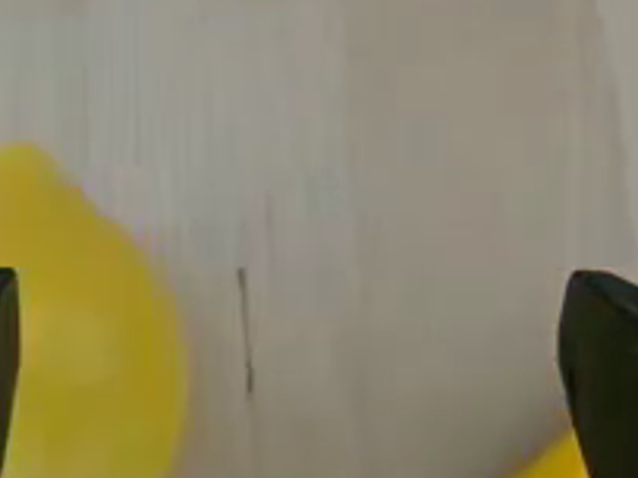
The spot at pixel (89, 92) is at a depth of 6.8 inches.
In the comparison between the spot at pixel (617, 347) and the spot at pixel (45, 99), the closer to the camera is the spot at pixel (617, 347).
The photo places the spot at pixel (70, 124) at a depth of 6.7 inches.
